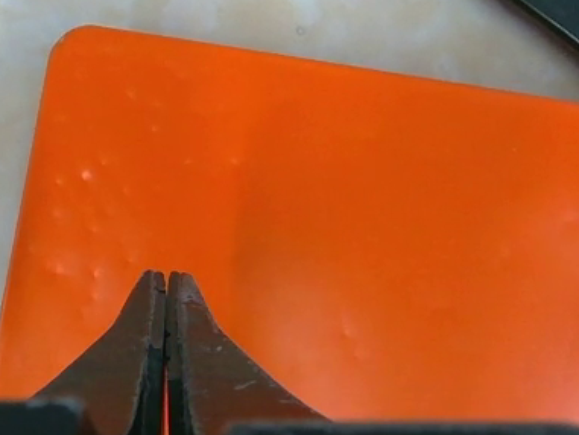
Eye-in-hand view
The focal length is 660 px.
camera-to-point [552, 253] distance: 26 cm
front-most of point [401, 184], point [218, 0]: point [401, 184]
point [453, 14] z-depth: 34 cm
